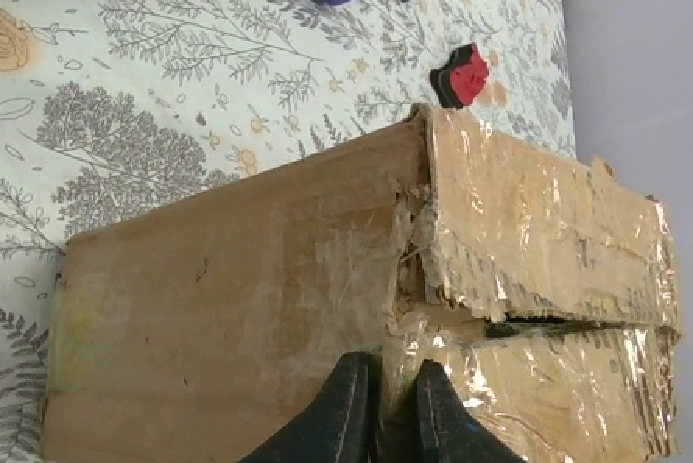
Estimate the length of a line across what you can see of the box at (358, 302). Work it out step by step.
True size ≈ 26.8 cm
Endpoints: (61, 276), (677, 331)
Apparent size = √((677 - 61)² + (331 - 276)²) = 618 px
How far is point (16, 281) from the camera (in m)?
0.269
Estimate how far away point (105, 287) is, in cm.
24.2
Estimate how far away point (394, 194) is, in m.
0.142
